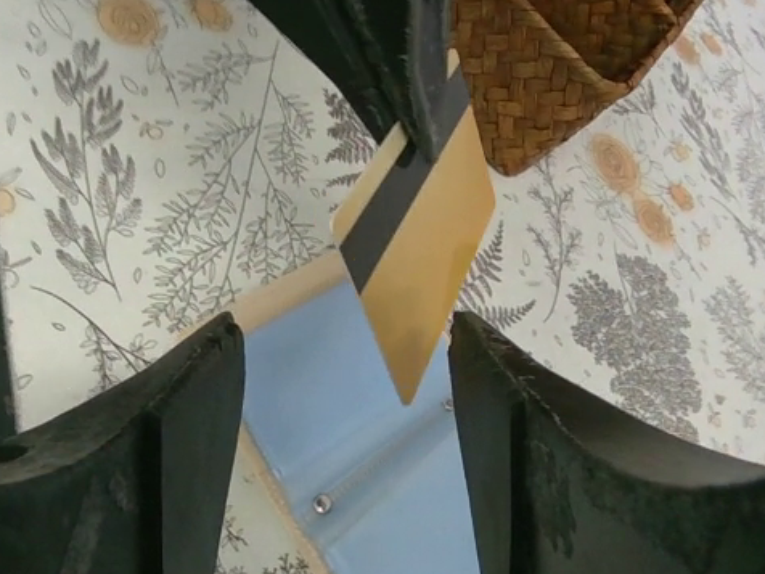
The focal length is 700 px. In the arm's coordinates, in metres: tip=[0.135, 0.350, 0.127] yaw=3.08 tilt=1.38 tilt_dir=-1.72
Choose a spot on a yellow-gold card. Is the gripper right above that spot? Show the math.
Yellow-gold card: at (415, 211)
Going straight down, the gripper lands at: (345, 328)
Offset right in the picture ≈ 0.017 m
Offset up in the picture ≈ 0.032 m
Picture right, in the arm's axes = (cos(yaw), sin(yaw)) = (cos(3.08), sin(3.08)) = (-0.998, 0.062)
Picture up, in the arm's axes = (-sin(yaw), cos(yaw)) = (-0.062, -0.998)
Move = offset right × picture right + offset up × picture up = 0.017 × (-0.998, 0.062) + 0.032 × (-0.062, -0.998) = (-0.019, -0.031) m
Goal = tip + move = (0.135, 0.350) + (-0.019, -0.031) = (0.116, 0.319) m
Length of the move = √((-0.019)² + (-0.031)²) = 0.036 m
Lined up (within 0.02 m)? 0.036 ≥ 0.02, so no
